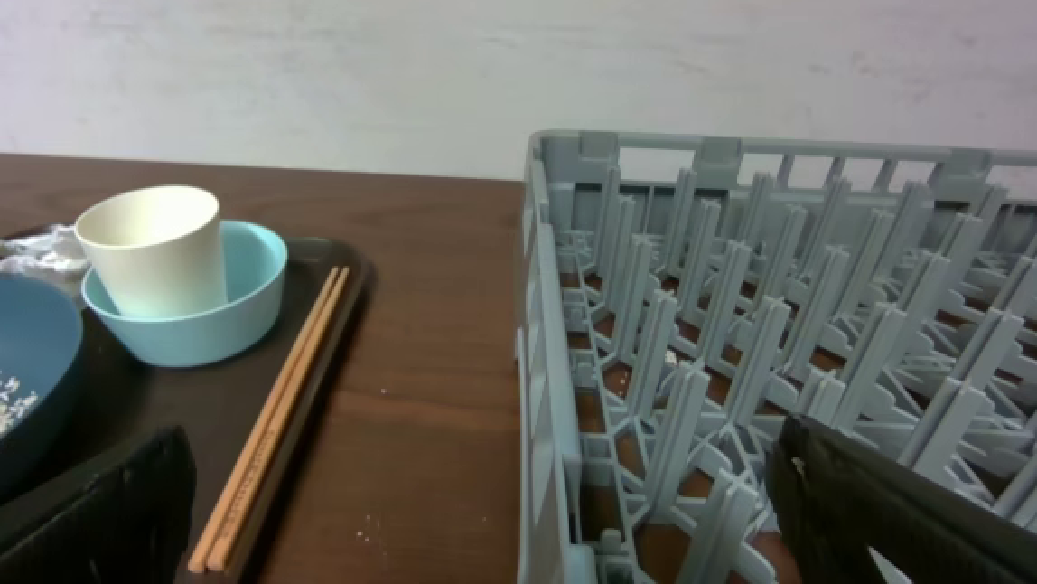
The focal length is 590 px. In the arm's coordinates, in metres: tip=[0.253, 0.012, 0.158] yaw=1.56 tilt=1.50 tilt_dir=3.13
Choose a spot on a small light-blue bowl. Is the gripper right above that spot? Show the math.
Small light-blue bowl: at (190, 340)
Where the gripper would land: below the image
Gap right in the image ≈ -0.165 m
Gap up in the image ≈ 0.210 m
Image right, in the arm's axes = (cos(yaw), sin(yaw)) = (cos(1.56), sin(1.56)) = (0.011, 1.000)
Image up, in the arm's axes = (-sin(yaw), cos(yaw)) = (-1.000, 0.011)
Move = gap right × image right + gap up × image up = -0.165 × (0.011, 1.000) + 0.210 × (-1.000, 0.011) = (-0.212, -0.163) m
Target = tip + move = (0.253, 0.012) + (-0.212, -0.163) = (0.041, -0.151) m
Distance to move = √((-0.212)² + (-0.163)²) = 0.267 m
Lined up (within 0.02 m)? 0.267 ≥ 0.02, so no
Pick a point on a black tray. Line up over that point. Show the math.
Black tray: at (138, 396)
Where the gripper would land: below the image
Gap right in the image ≈ -0.192 m
Gap up in the image ≈ 0.187 m
Image right, in the arm's axes = (cos(yaw), sin(yaw)) = (cos(1.56), sin(1.56)) = (0.011, 1.000)
Image up, in the arm's axes = (-sin(yaw), cos(yaw)) = (-1.000, 0.011)
Move = gap right × image right + gap up × image up = -0.192 × (0.011, 1.000) + 0.187 × (-1.000, 0.011) = (-0.189, -0.190) m
Target = tip + move = (0.253, 0.012) + (-0.189, -0.190) = (0.064, -0.178) m
Distance to move = √((-0.189)² + (-0.190)²) = 0.268 m
Lined up before the move (within 0.02 m)? 0.268 ≥ 0.02, so no
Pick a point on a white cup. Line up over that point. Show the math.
White cup: at (165, 214)
Where the gripper would land: below the image
Gap right in the image ≈ -0.190 m
Gap up in the image ≈ 0.260 m
Image right, in the arm's axes = (cos(yaw), sin(yaw)) = (cos(1.56), sin(1.56)) = (0.011, 1.000)
Image up, in the arm's axes = (-sin(yaw), cos(yaw)) = (-1.000, 0.011)
Move = gap right × image right + gap up × image up = -0.190 × (0.011, 1.000) + 0.260 × (-1.000, 0.011) = (-0.262, -0.187) m
Target = tip + move = (0.253, 0.012) + (-0.262, -0.187) = (-0.009, -0.175) m
Distance to move = √((-0.262)² + (-0.187)²) = 0.322 m
Lined up before the move (within 0.02 m)? 0.322 ≥ 0.02, so no
